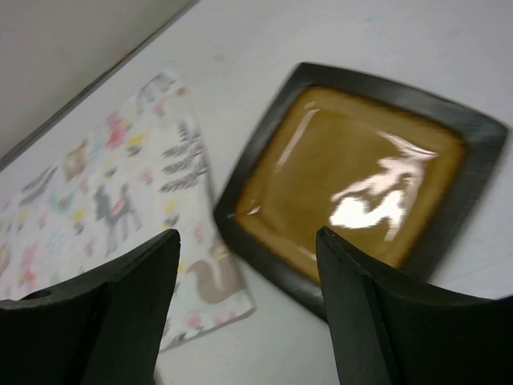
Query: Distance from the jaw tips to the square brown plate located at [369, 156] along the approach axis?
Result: Around 119 mm forward.
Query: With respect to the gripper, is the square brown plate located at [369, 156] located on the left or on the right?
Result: Right.
